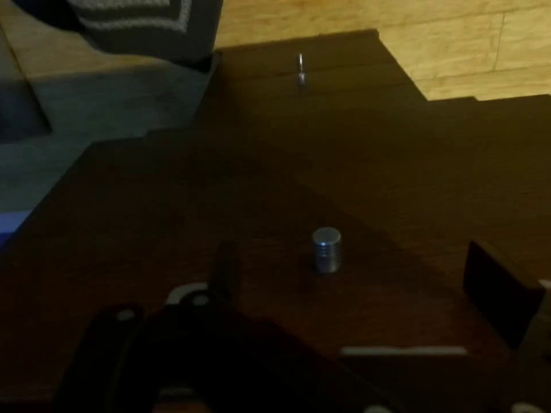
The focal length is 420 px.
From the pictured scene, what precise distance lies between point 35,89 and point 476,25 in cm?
115.1

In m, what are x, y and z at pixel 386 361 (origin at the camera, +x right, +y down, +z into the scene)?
(0.025, 0.035, 0.094)

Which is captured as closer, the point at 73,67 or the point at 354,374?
the point at 354,374

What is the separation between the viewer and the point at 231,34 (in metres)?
1.032

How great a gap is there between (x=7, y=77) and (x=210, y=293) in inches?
49.39

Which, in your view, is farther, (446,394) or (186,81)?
(186,81)

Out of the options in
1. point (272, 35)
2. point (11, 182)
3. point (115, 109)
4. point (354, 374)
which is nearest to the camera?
point (354, 374)

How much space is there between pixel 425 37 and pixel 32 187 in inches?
48.64

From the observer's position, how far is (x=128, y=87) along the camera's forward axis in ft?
3.747

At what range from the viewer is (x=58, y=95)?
1154 millimetres

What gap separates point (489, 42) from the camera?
1.047m

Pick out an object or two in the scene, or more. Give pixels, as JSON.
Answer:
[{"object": "round metal knob", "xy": [328, 250]}]

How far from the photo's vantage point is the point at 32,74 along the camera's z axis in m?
1.121

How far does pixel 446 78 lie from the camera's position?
1098 mm

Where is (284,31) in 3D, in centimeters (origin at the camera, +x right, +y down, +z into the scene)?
(2.1, -42.7, 102.7)

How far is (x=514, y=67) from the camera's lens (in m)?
1.083

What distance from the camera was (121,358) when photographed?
0.299 ft

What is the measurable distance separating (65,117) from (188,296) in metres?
1.248
